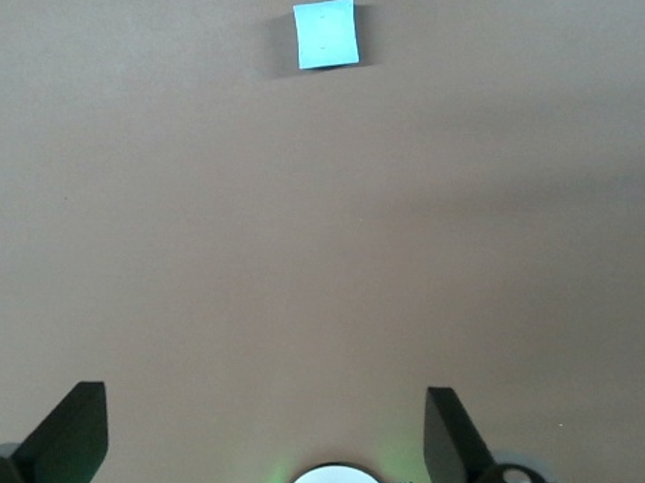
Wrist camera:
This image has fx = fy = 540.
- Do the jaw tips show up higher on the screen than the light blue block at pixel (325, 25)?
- No.
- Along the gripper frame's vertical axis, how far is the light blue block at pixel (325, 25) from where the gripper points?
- The gripper should go 21.4 cm up.
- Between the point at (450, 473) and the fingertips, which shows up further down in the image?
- The point at (450, 473) is further down in the image.
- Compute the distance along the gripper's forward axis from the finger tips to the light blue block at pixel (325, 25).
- About 38.8 cm.
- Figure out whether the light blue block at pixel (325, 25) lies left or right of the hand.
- Going by the photo, right.
